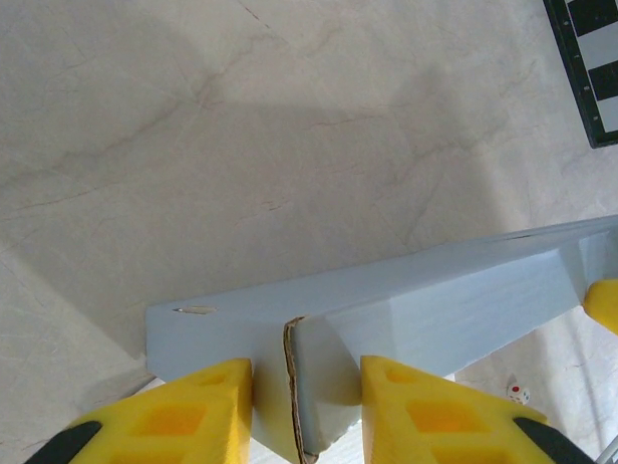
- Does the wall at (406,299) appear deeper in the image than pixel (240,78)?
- No.
